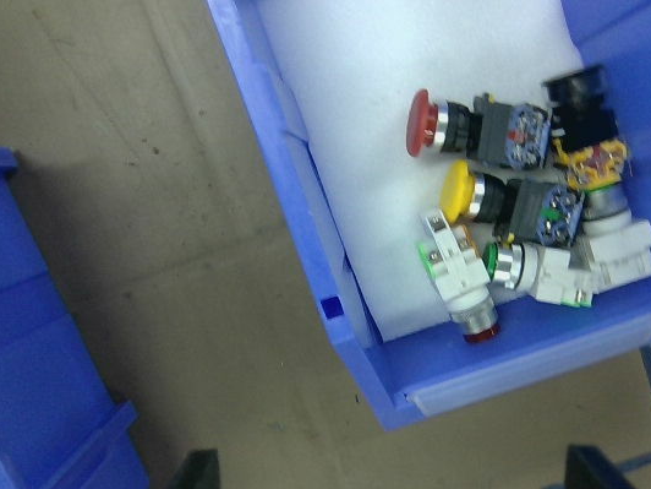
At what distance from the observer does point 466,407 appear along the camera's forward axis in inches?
15.69

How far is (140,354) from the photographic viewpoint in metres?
0.404

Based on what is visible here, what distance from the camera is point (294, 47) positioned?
35.1 centimetres

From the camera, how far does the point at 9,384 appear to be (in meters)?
0.302

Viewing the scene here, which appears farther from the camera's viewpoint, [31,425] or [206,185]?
[206,185]

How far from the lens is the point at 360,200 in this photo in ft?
1.180

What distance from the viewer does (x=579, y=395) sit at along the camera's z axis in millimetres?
392

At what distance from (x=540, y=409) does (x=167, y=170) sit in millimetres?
308

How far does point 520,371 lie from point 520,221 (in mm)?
84

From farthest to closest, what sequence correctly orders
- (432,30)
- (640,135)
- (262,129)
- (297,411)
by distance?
1. (297,411)
2. (432,30)
3. (640,135)
4. (262,129)

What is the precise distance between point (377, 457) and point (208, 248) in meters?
0.193

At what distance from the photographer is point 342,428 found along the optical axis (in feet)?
1.329

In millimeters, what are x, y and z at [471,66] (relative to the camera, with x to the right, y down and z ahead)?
(90, -109, 347)

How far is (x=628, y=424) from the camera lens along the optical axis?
1.291ft

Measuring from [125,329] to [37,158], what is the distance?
5.07 inches

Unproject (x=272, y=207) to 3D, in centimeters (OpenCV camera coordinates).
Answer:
(-3.6, -2.5, 38.5)

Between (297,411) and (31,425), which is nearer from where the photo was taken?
(31,425)
